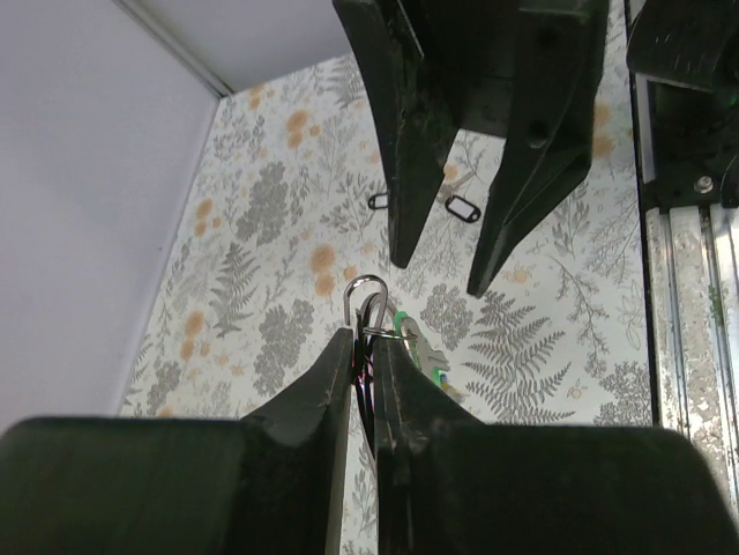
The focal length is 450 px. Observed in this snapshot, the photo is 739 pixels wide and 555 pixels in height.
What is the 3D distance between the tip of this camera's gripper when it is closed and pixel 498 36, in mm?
115

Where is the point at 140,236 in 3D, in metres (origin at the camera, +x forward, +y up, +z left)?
(0.767, 0.081, 0.399)

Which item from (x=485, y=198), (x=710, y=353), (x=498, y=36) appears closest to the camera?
(x=498, y=36)

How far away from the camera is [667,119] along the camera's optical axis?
0.417 m

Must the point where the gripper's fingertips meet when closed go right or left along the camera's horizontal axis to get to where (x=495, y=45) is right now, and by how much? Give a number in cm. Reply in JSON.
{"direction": "right", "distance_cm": 4.8}

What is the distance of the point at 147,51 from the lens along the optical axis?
2.589ft

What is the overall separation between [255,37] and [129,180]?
33.6 cm

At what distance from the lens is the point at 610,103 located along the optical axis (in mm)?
478

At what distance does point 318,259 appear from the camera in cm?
60.1

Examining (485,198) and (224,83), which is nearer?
(485,198)

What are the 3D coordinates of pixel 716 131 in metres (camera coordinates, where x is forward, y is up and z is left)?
(0.403, 0.138, -0.313)

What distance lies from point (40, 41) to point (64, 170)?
7.24 inches

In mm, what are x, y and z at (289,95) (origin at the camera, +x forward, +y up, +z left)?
(779, 327, 145)

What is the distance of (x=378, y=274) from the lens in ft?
1.785

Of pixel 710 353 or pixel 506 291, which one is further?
pixel 506 291

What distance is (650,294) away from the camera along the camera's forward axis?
15.57 inches

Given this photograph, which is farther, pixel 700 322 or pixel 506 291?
pixel 506 291

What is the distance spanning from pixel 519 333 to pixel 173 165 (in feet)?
2.295

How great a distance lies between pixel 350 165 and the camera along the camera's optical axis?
638 mm

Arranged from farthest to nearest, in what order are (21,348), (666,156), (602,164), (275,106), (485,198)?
1. (275,106)
2. (21,348)
3. (485,198)
4. (602,164)
5. (666,156)

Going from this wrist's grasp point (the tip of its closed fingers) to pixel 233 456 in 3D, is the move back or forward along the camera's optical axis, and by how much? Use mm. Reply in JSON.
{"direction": "back", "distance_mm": 117}

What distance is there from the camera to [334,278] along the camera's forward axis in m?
0.577

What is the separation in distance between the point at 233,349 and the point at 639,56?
553mm

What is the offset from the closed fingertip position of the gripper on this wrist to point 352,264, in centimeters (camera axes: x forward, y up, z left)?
(42.0, 4.3, 2.1)

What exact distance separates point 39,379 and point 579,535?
0.774 m

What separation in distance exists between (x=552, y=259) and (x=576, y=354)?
98 millimetres

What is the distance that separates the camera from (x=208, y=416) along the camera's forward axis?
1.950 ft
